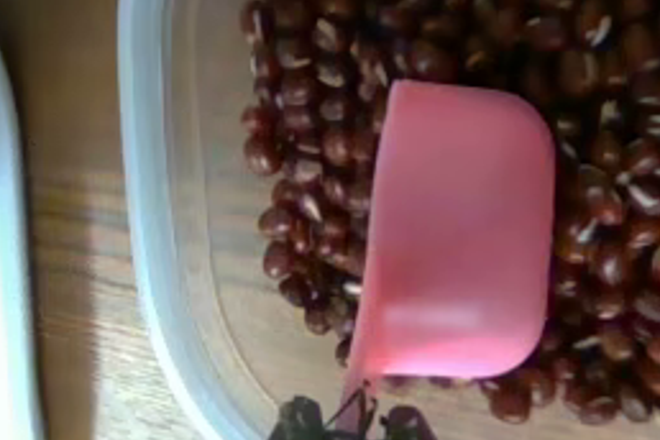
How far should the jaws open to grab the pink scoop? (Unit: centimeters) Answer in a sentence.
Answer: For the pink scoop, the width is 2.7 cm.
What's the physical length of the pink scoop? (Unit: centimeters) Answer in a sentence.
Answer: Lengthwise, the pink scoop comes in at around 4.2 cm.
